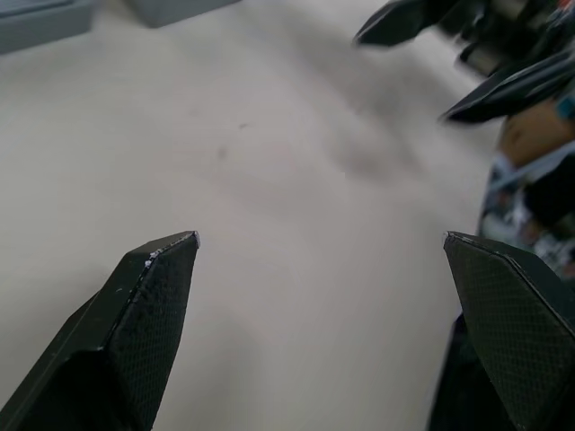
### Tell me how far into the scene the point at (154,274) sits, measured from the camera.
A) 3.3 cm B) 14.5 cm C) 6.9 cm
C

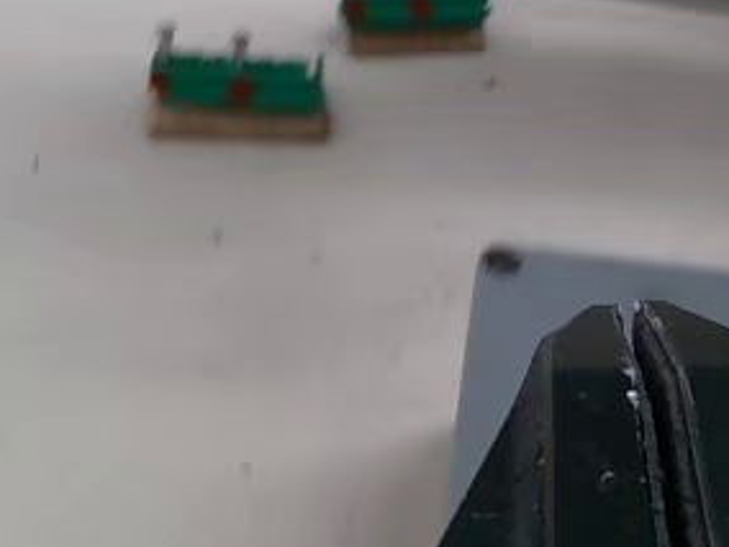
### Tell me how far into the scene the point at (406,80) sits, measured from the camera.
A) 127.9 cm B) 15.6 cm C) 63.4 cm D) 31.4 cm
D

